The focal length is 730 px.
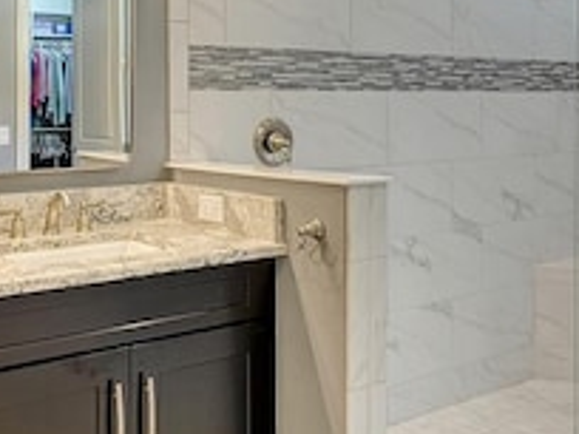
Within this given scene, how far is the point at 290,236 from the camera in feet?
6.53

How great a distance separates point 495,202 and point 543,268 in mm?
452

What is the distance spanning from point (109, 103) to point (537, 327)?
94.8 inches

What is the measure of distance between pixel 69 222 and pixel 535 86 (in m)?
2.39

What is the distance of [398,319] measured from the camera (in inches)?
124

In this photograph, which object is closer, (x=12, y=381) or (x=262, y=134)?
(x=12, y=381)

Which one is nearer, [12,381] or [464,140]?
[12,381]

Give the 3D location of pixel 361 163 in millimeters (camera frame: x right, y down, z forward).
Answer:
(254, -222, 2943)

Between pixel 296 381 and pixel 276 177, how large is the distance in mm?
533

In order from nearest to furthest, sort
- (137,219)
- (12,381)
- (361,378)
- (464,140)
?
(12,381), (361,378), (137,219), (464,140)

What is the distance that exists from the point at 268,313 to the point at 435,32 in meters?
1.68

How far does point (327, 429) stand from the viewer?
1951mm

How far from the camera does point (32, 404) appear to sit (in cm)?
159

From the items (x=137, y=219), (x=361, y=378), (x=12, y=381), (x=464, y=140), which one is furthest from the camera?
(x=464, y=140)

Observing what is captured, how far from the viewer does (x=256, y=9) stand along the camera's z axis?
101 inches

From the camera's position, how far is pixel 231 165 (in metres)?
2.41

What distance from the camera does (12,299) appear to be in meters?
1.52

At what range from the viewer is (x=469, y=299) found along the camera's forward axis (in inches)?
135

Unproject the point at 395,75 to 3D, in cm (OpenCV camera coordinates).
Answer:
(40, -58, 305)

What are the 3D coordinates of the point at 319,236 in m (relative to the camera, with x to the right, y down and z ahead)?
(0.06, 0.04, 1.90)

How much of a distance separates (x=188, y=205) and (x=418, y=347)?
1339 millimetres

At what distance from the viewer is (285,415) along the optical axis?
2.05 metres
